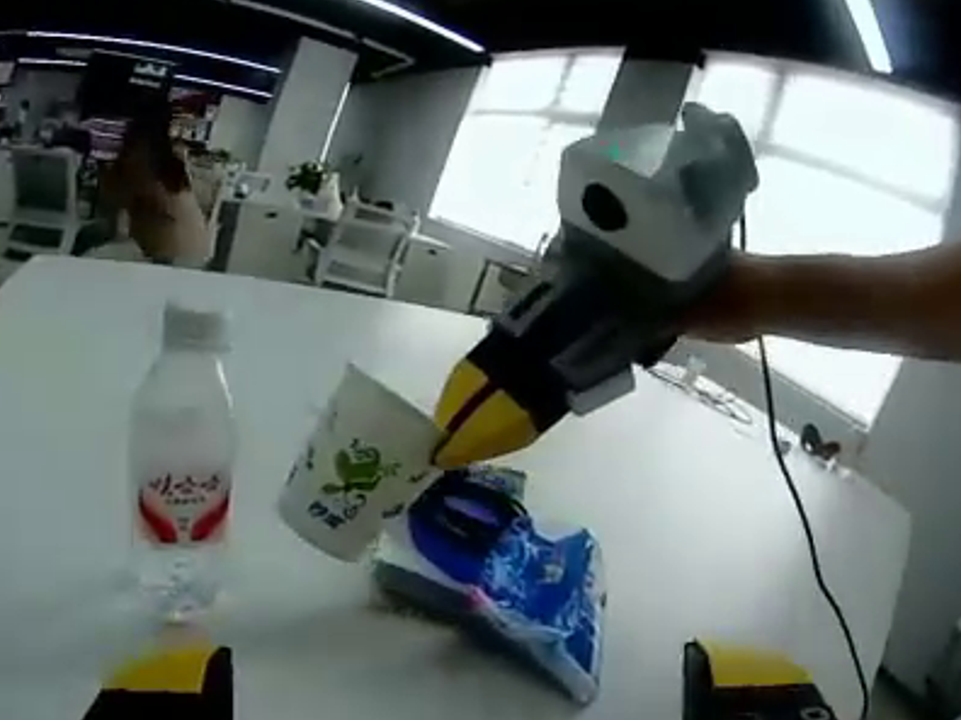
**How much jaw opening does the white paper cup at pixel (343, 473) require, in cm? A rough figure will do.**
About 5 centimetres.

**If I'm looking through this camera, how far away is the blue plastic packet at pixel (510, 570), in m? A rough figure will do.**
About 0.35 metres.

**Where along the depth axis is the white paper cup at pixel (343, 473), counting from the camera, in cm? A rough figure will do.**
About 23 centimetres.

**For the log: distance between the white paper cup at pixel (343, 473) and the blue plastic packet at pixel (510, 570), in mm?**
About 172 millimetres.

